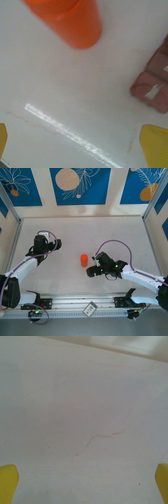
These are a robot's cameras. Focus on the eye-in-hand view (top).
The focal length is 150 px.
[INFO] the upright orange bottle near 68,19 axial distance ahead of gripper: 4.9 centimeters
